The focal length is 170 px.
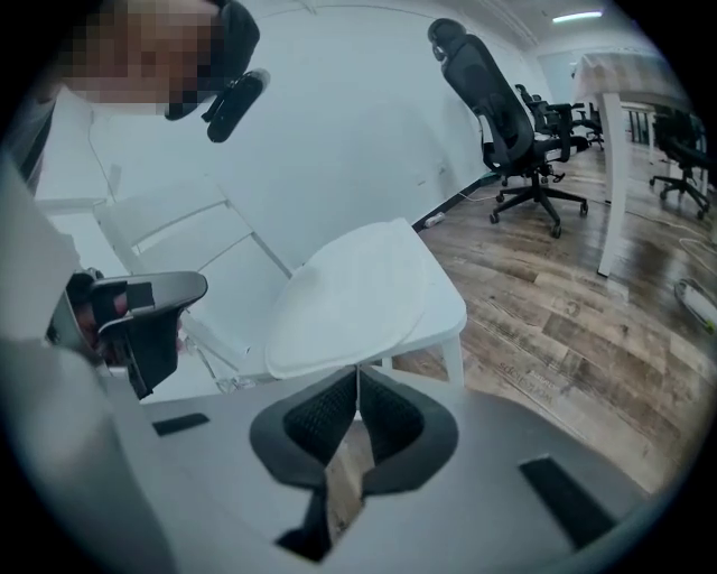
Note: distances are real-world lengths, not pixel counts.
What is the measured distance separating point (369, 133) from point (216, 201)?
0.979 metres

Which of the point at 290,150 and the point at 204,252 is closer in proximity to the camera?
the point at 204,252

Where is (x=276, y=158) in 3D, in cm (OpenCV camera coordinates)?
(-42.7, -67.5, 72.1)

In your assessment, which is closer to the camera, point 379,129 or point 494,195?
point 379,129

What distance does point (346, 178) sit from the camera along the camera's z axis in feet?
2.962

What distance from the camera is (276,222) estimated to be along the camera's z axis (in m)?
0.847

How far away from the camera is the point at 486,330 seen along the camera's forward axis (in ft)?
1.554

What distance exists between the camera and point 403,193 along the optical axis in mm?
1072

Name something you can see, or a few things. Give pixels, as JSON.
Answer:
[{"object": "cushion", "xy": [348, 294]}, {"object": "chair seat", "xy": [448, 320]}]

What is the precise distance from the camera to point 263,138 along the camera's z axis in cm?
65.2

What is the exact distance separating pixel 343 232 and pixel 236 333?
0.947 meters

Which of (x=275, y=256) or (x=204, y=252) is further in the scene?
(x=275, y=256)

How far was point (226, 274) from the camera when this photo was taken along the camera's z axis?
2.702ft

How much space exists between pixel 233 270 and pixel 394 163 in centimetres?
121.4

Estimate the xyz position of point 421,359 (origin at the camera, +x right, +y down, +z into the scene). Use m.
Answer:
(0.224, 0.254, 0.531)

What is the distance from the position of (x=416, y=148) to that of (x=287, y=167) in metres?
0.899

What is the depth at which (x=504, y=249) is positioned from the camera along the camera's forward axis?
65.8 cm

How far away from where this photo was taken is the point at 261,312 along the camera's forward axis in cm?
96.5
